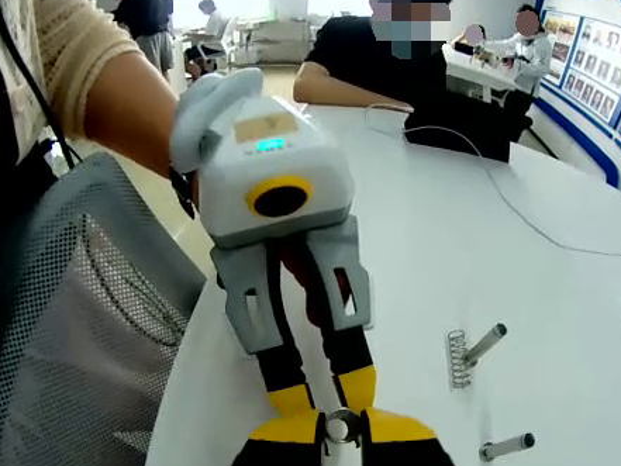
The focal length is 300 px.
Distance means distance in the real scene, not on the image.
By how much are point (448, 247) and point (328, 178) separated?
0.830ft

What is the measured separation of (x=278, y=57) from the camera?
3.900 meters

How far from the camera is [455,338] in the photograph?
23.3 centimetres

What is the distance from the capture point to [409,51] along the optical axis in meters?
0.650

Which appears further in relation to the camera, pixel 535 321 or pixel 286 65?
pixel 286 65

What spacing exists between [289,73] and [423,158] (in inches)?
147.55

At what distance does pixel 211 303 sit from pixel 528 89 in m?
2.475

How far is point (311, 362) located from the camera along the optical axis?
0.222 meters

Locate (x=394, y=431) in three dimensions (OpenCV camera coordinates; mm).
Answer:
(25, 61, 74)

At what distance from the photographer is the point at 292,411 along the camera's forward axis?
0.133 meters

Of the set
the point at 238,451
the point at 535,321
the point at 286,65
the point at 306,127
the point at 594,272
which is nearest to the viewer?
the point at 306,127

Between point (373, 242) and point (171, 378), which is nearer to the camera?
point (171, 378)

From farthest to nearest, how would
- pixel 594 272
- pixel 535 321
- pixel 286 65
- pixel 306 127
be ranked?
pixel 286 65, pixel 594 272, pixel 535 321, pixel 306 127

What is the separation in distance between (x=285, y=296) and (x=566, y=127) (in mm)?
3487

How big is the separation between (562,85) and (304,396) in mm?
3876

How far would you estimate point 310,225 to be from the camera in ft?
0.526

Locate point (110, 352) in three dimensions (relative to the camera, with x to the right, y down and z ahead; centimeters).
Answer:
(-19.9, 10.6, 22.4)

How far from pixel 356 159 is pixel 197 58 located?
3.752 meters

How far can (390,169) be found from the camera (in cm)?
43.8

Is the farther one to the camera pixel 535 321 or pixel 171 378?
pixel 535 321

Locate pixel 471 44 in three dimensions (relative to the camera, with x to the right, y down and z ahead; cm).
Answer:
(175.3, -230.0, 258.5)

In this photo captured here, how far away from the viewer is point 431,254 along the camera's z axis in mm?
311

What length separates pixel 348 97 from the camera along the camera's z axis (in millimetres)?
636
